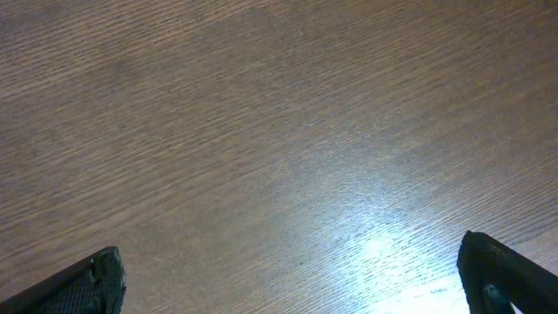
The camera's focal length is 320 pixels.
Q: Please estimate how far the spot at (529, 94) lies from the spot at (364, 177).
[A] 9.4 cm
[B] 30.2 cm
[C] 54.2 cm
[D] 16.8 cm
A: [D]
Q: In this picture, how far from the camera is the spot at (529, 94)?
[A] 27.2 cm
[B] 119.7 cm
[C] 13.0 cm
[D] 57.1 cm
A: [A]
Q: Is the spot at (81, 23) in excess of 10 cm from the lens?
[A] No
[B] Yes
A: [B]
